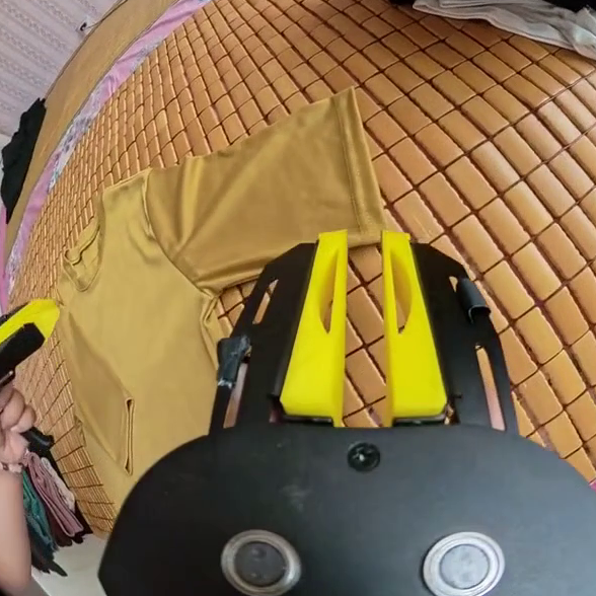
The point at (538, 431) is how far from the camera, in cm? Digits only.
14.0
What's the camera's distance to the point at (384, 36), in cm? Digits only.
18.3
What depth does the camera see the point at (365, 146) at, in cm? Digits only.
19.2
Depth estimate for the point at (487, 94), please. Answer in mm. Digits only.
145
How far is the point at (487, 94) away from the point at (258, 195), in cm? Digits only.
21.0
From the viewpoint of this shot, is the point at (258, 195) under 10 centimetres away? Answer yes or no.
No
